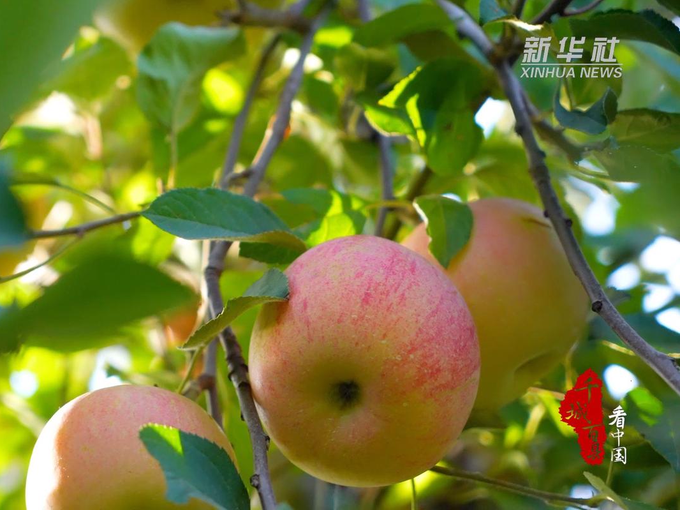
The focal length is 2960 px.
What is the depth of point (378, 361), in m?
0.97
